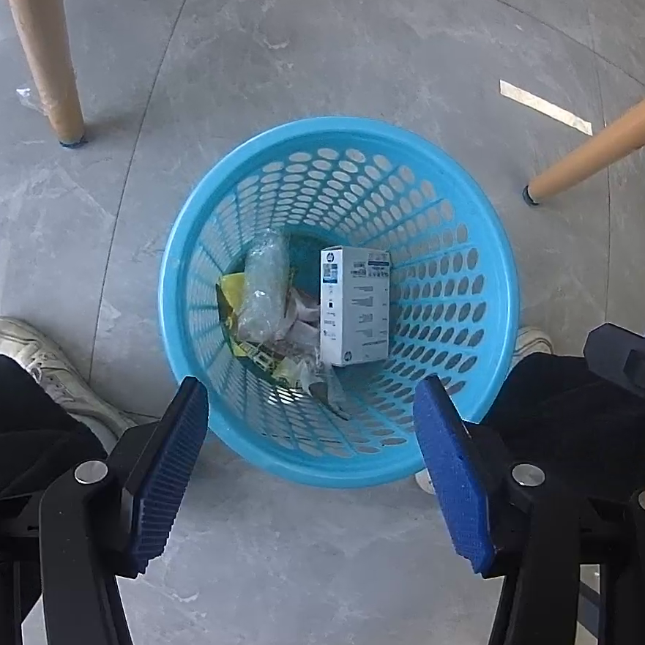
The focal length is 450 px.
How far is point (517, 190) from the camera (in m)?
0.589
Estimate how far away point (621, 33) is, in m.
0.699
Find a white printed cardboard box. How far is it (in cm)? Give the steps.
Pixel: (355, 304)
Edge pixels: (354, 365), (356, 247)
Apparent size = √((356 - 354)² + (365 - 247)²) = 118 px
Actual size ≈ 10.3 cm
Distance = focal length · actual size / apparent size = 450 · 10.3 / 118 = 39.3 cm
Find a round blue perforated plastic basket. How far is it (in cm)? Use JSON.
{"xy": [479, 263], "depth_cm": 31.5}
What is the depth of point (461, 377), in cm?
31.4
